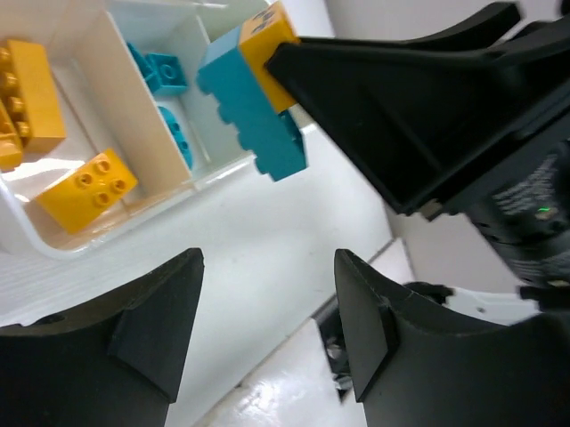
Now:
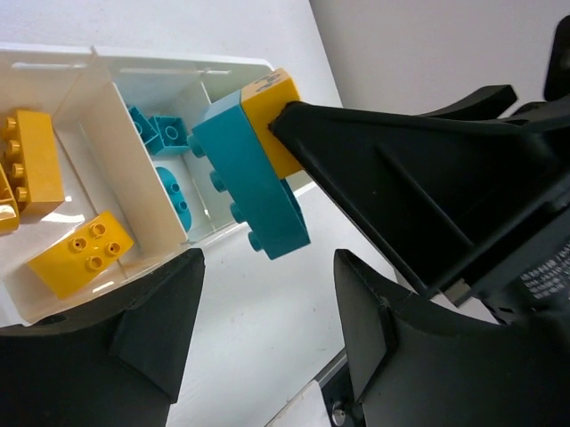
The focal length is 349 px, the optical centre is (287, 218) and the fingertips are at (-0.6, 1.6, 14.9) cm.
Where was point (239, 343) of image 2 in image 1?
[240, 282]
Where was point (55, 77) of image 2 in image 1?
[45, 5]
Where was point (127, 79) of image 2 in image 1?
[121, 11]
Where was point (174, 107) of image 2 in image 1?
[169, 44]
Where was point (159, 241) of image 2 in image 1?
[163, 180]
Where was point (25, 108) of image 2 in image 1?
[17, 39]
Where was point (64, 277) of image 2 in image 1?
[73, 212]
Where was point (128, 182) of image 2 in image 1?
[128, 121]
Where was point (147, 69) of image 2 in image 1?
[142, 0]
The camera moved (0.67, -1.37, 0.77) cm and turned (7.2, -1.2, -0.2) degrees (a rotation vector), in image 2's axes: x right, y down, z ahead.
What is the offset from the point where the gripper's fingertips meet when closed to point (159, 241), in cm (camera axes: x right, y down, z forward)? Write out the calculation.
In image 1: (163, 180)
Lens distortion: small
With the camera's turn undone = (163, 180) rotated by (-7.2, 1.2, 0.2) degrees = (172, 224)
Parallax in y = 224 − 241 = -17 px
Pixels from centre = 224 − 218 = 6 px
Depth = (focal length × move down − pixels from centre × move ahead) ÷ parallax = (349 × (-1.37) − 6 × 0.77) ÷ (-17) = (-478.13 − 4.62) ÷ (-17) = -482.75 ÷ (-17) = 28.4 cm
Right of the camera = (x − centre x) × depth ÷ focal length = (159 − 287) × 28.4 ÷ 349 = -10.4 cm
Down from the camera = (y − centre y) × depth ÷ focal length = (241 − 218) × 28.4 ÷ 349 = 1.9 cm
Offset = (right, down, depth) − fingertips = (-10.4, 1.9, 28.4) − (-0.6, 1.6, 14.9) = (-9.8, 0.3, 13.5) cm
Between the fingers? no
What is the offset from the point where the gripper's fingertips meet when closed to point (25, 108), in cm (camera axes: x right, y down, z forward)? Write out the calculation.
In image 1: (17, 39)
Lens distortion: small
With the camera's turn undone = (17, 39) rotated by (-7.2, 1.2, 0.2) degrees = (43, 93)
Parallax in x = 43 − 25 = 18 px
Pixels from centre = 43 − 287 = -244 px
Depth = (focal length × move right − pixels from centre × move ahead) ÷ parallax = (349 × 0.67 − (-244) × 0.77) ÷ 18 = (233.83 − (-187.88)) ÷ 18 = 421.71 ÷ 18 = 23.4 cm
Right of the camera ≈ -17.8 cm
Down from the camera ≈ -7.5 cm
Offset = (right, down, depth) − fingertips = (-17.8, -7.5, 23.4) − (-0.6, 1.6, 14.9) = (-17.2, -9.1, 8.5) cm
Between the fingers? no
